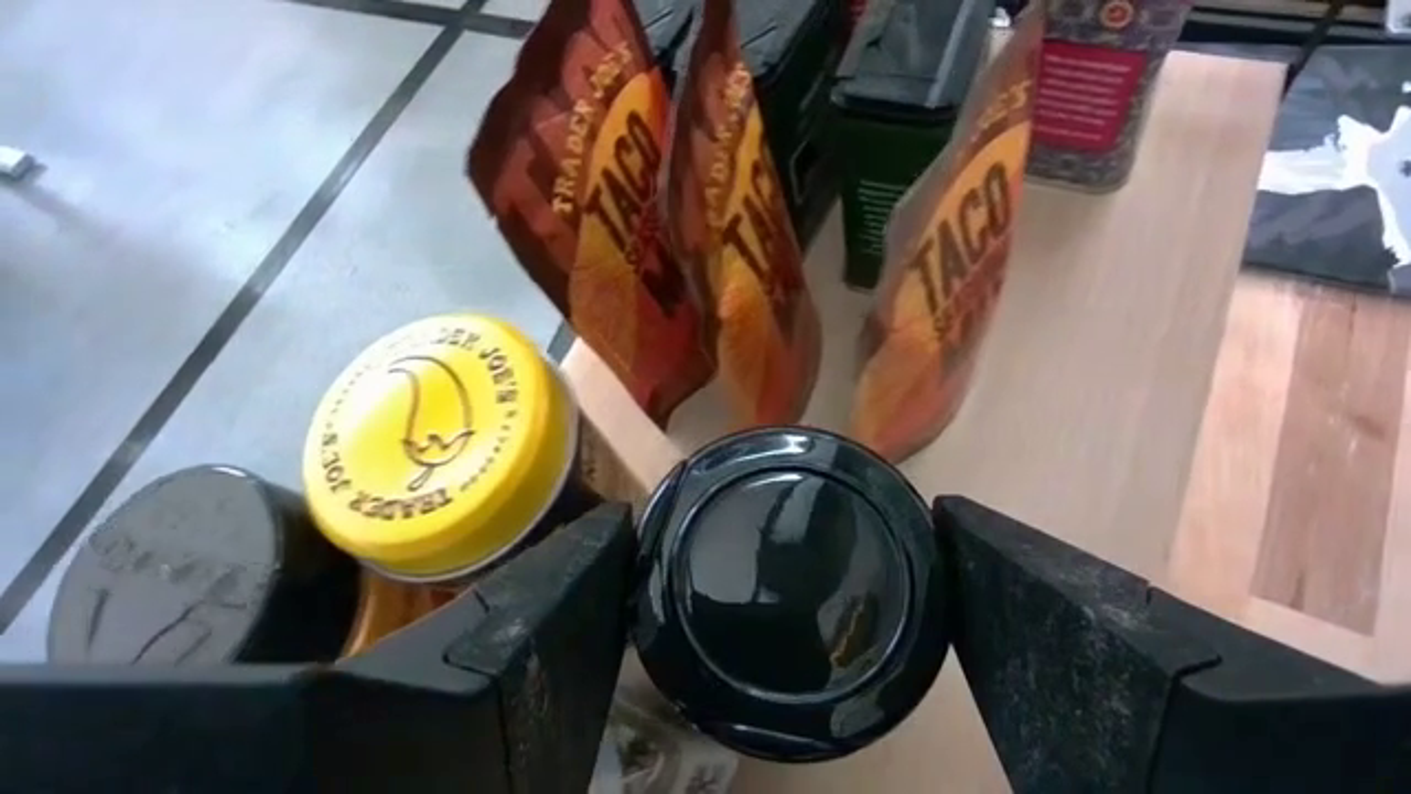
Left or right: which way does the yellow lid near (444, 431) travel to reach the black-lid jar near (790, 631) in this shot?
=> right
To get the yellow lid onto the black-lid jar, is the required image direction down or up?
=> down
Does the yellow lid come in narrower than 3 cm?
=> No.
